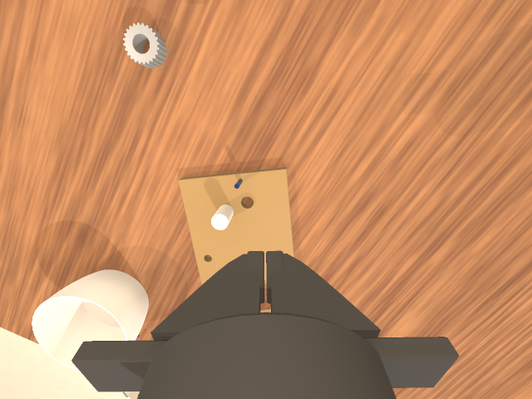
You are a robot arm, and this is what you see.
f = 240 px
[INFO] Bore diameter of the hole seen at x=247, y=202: 0.5 inches
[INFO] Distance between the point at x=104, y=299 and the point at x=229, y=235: 5.6 inches
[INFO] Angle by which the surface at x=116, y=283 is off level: 80°
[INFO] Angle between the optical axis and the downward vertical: 17°
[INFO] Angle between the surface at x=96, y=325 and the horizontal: 74°
